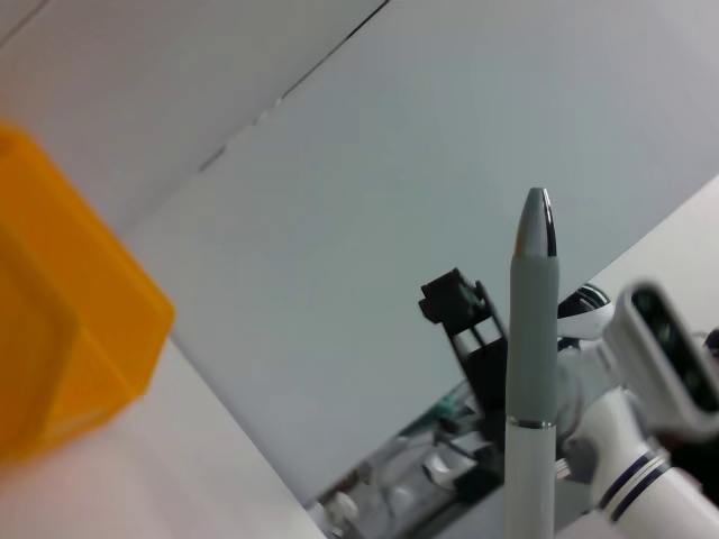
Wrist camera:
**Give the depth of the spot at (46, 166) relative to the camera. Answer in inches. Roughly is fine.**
20

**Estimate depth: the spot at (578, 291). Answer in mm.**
2100

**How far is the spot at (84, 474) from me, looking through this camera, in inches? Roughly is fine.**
20

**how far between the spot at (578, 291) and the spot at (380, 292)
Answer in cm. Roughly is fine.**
145

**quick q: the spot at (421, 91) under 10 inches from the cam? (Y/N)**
N.

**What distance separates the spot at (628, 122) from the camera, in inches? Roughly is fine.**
30

